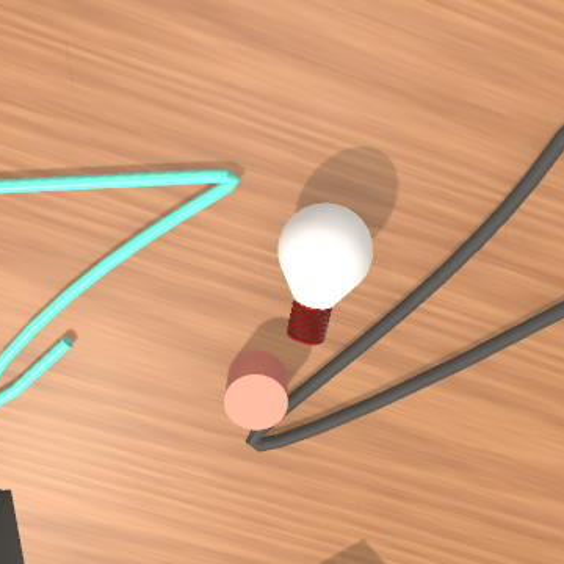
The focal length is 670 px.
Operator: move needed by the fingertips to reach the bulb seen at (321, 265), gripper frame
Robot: right 1.1 centimetres; up 1.2 centimetres; forward 10.2 centimetres
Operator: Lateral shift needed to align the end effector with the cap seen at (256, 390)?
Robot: left 1.0 centimetres
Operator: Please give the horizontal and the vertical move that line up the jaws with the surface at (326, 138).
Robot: right 1.4 centimetres; up 4.6 centimetres
